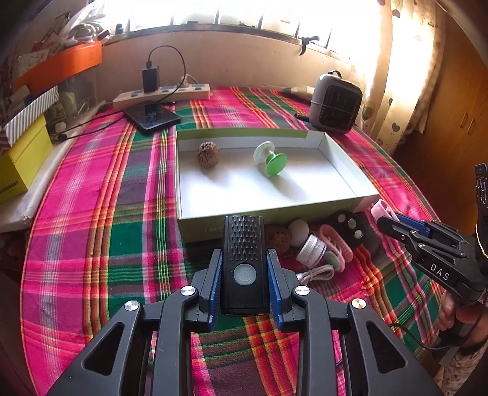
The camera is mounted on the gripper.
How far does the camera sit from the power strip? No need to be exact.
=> 381 millimeters.
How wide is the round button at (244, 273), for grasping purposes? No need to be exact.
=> 13 millimeters.
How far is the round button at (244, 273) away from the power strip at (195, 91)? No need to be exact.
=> 438 millimeters.
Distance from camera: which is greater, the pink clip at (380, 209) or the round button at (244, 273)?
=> The pink clip.
